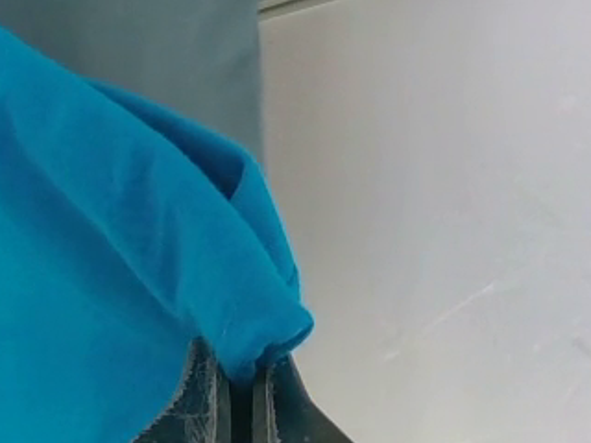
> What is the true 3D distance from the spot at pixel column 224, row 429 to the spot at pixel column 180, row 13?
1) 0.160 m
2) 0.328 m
2
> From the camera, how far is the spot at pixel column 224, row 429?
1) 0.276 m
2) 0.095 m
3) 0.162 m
2
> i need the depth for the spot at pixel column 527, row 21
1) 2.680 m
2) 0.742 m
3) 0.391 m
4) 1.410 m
3
